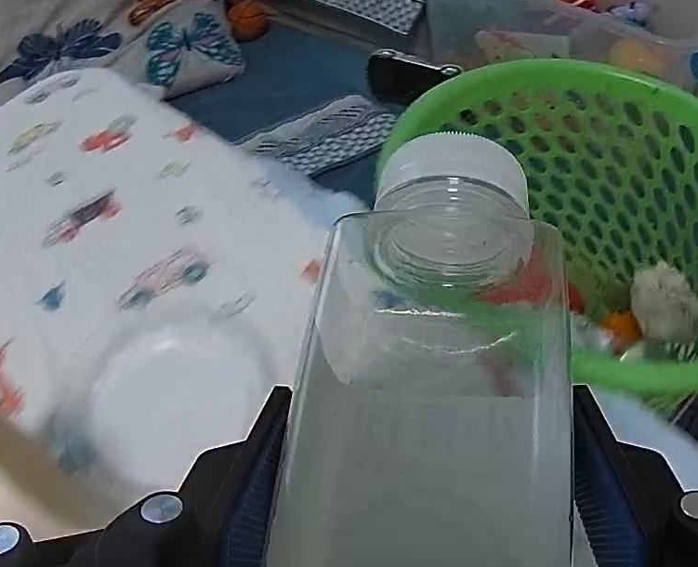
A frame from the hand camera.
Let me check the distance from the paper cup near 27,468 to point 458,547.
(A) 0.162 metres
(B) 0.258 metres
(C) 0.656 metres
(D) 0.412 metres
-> (A)
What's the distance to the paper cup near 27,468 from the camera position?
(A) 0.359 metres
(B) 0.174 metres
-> (B)
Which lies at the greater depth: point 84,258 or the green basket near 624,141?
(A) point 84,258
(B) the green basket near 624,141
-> (B)
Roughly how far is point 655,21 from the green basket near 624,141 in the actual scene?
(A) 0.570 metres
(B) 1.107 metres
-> (A)
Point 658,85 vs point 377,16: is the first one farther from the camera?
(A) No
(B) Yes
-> (A)
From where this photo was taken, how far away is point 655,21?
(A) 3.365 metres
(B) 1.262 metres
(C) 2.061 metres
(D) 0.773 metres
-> (D)
